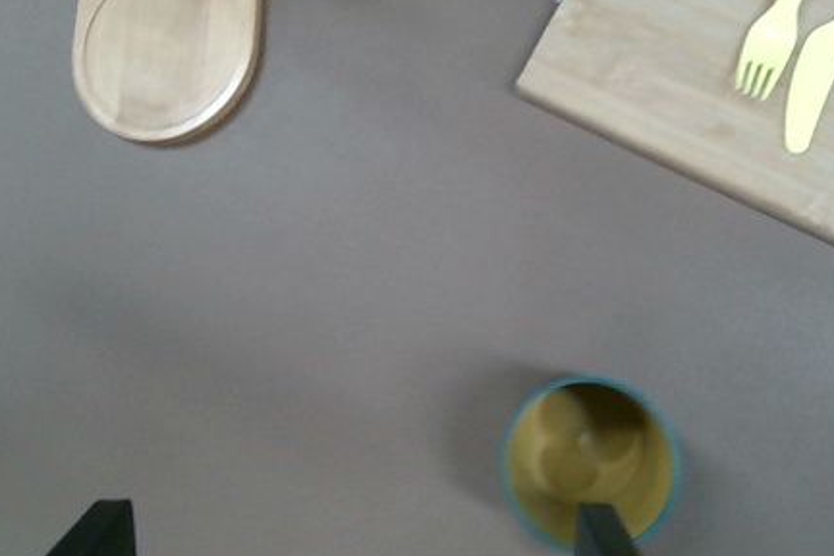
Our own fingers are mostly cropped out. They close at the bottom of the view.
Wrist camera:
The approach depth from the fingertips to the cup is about 26.5 centimetres.
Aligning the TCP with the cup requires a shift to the right.
